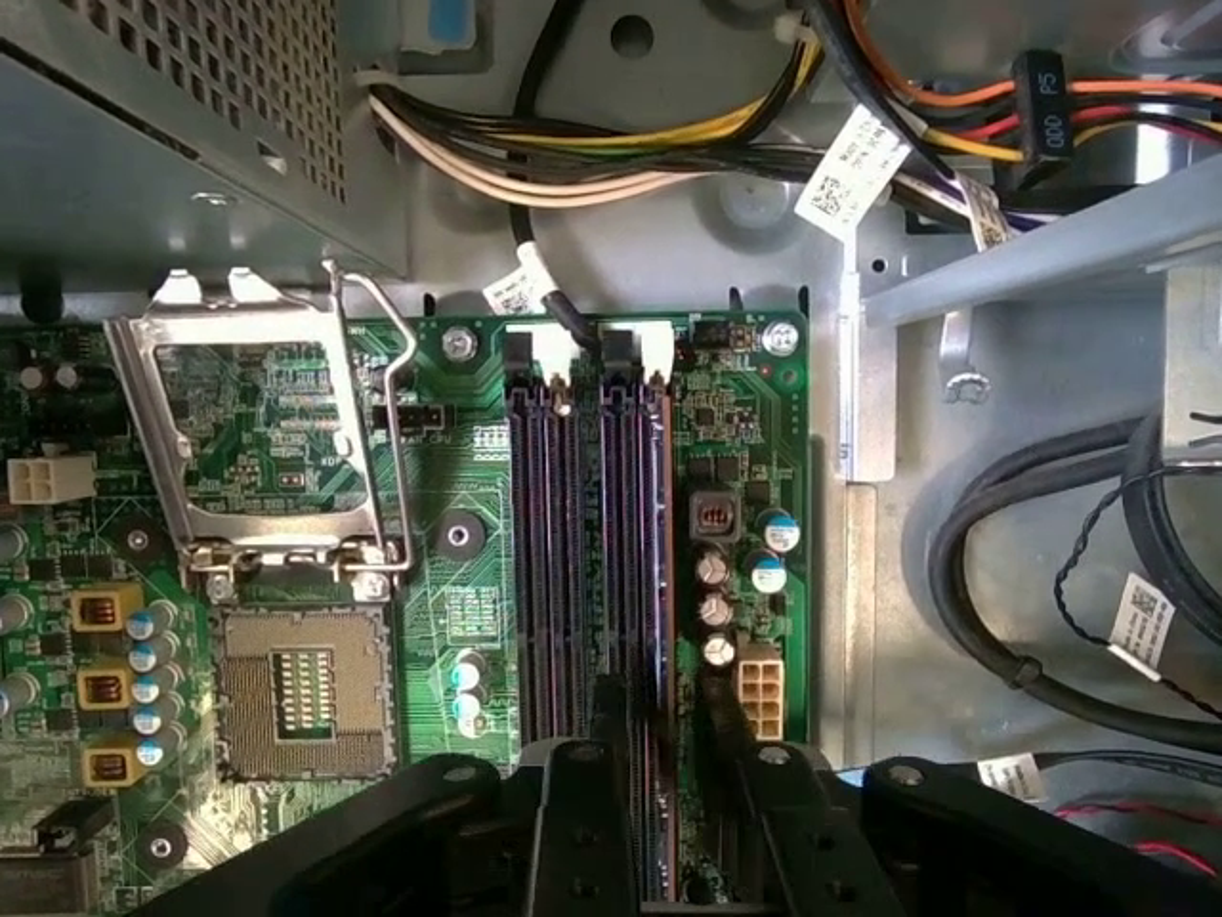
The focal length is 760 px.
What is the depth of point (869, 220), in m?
0.172
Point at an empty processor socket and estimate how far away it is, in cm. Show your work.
Location: (296, 690)
Endpoints: (223, 697), (390, 692)
Size in pixels = sqrt((390 - 223)**2 + (697 - 692)**2) = 167 px
True size ~ 4.0 cm
Depth = focal length * true size / size in pixels = 760 * 4.0 / 167 = 18.2 cm
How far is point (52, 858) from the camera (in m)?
0.179
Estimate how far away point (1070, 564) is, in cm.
15.6
